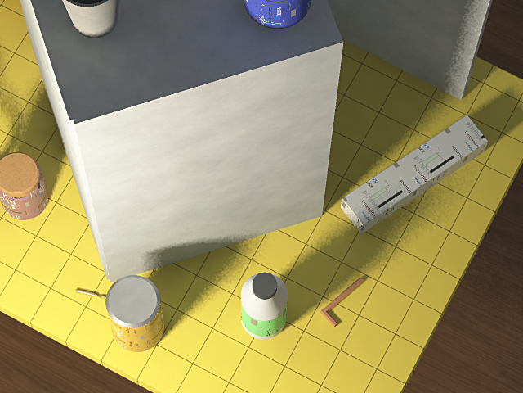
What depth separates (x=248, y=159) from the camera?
2120 mm

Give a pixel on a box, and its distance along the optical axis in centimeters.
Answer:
(413, 174), 238.6 centimeters

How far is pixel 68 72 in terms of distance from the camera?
1.879 m

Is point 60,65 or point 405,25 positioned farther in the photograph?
point 405,25

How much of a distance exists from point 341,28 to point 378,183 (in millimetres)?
223

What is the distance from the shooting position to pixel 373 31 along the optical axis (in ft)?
7.923

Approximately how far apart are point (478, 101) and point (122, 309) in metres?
0.569

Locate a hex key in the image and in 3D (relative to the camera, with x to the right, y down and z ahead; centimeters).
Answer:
(337, 300), at (9.7, 13.2, 236.2)

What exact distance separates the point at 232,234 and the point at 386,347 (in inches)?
9.47

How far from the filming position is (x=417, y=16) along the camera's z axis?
2310 millimetres

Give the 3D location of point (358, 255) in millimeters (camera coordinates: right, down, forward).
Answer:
(124, 75, 2389)

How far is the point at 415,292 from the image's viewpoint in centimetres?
237.3

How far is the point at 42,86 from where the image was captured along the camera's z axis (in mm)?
2463

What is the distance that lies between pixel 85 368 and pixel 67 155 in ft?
2.618

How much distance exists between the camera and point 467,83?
95.63 inches

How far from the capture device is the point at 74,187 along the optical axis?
2416 millimetres

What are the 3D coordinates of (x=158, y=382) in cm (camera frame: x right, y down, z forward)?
(-12.9, 23.2, 233.1)

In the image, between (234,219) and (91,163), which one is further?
(234,219)

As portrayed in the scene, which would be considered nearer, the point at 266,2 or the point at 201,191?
the point at 266,2
